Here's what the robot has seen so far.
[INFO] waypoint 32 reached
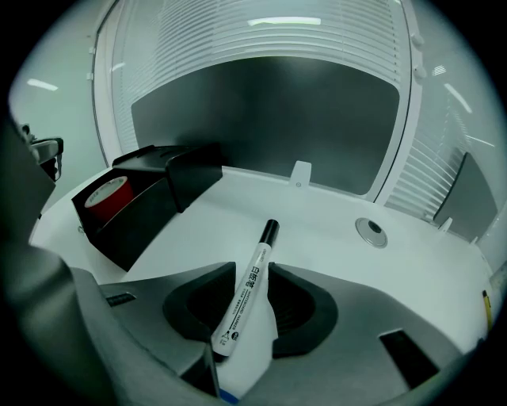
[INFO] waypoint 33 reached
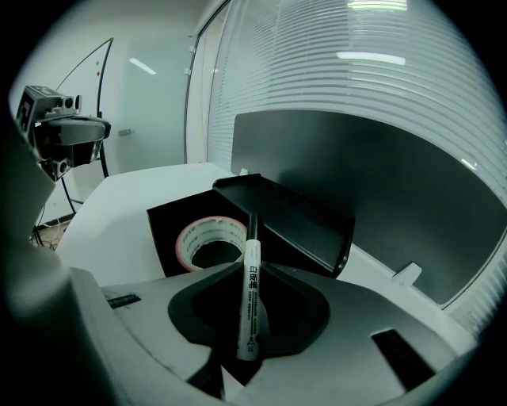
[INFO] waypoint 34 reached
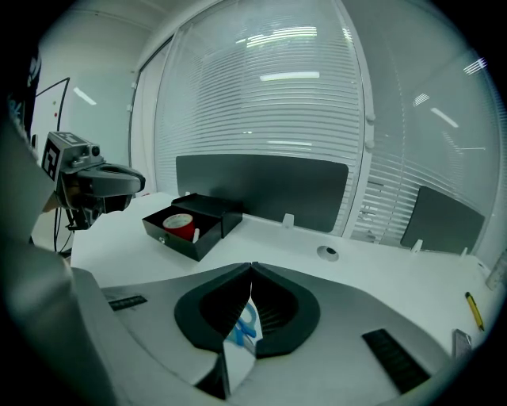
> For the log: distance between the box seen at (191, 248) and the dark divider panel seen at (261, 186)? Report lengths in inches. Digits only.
11.8
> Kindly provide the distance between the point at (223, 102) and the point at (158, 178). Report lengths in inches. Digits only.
31.0
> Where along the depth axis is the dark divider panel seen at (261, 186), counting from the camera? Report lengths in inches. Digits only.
17.0
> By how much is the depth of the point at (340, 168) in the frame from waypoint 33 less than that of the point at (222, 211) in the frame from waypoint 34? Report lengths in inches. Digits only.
6.8
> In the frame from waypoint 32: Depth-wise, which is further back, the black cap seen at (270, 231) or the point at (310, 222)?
point at (310, 222)
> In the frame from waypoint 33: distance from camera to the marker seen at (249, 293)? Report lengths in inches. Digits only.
3.7
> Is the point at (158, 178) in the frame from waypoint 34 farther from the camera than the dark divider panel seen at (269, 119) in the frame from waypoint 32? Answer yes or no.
Yes
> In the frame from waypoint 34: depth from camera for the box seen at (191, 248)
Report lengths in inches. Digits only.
9.5
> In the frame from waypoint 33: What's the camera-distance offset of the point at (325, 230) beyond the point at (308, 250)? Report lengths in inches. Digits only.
1.3
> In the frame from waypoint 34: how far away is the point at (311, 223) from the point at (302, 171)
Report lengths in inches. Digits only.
7.1
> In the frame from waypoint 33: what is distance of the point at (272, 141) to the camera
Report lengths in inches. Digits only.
12.1
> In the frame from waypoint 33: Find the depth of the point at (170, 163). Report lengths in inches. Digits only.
54.2
